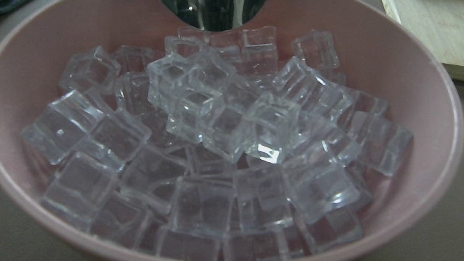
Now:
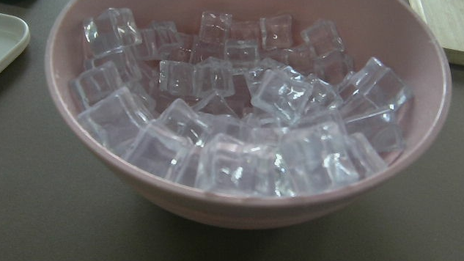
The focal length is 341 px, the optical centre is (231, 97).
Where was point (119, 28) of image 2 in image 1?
moved
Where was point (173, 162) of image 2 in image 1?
moved
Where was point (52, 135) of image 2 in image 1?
hidden
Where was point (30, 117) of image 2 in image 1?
out of view
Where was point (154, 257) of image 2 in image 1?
out of view
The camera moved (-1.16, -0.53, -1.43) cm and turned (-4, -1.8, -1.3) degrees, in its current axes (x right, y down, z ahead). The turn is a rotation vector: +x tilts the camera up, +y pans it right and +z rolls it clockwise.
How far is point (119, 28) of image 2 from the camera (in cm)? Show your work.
Same point in image 1: it moved, so can't triangulate
Estimated depth ~ 20.3 cm
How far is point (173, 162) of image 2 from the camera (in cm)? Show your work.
Same point in image 1: it moved, so can't triangulate
Estimated depth ~ 14.7 cm
